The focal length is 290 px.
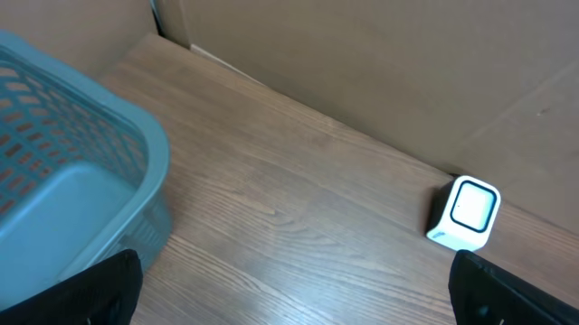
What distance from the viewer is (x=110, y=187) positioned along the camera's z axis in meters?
0.526

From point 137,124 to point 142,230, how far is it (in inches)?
5.44

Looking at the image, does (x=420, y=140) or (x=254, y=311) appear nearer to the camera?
(x=254, y=311)

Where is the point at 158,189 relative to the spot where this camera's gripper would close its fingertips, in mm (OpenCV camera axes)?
(-119, -10, 171)

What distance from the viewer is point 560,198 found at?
56.8 centimetres

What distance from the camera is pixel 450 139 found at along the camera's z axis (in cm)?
57.7

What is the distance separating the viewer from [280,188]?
57.7 cm

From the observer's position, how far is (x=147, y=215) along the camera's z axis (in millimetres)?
333

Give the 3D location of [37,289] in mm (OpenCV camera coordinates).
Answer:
(-388, 193, 445)

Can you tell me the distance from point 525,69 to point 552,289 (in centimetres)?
45.0

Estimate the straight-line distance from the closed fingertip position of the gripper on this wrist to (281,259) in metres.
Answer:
0.447

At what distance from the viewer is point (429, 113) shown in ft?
1.808

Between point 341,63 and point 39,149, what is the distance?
53.2 cm

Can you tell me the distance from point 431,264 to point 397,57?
0.387 m

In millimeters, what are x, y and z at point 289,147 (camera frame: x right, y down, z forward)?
(-3, -34, 620)

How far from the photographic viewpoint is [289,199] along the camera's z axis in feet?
1.873

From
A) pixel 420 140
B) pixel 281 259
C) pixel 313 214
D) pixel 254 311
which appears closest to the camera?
pixel 254 311

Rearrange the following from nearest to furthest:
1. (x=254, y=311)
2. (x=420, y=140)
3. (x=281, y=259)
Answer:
1. (x=254, y=311)
2. (x=281, y=259)
3. (x=420, y=140)

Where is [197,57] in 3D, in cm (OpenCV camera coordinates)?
(-21.9, -24.9, 68.6)

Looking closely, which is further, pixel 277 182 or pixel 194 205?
pixel 277 182

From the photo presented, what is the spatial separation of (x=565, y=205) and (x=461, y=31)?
1.437ft

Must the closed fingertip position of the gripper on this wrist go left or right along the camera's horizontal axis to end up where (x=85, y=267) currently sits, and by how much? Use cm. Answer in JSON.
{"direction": "left", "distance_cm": 15.6}

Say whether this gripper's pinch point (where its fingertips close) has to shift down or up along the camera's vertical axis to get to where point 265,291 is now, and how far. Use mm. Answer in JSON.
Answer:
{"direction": "down", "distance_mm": 182}

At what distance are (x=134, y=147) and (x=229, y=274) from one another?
0.892ft

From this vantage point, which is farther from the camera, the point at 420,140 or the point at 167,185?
the point at 420,140

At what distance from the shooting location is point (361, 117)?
2.127 ft

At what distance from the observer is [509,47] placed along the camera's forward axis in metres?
0.400
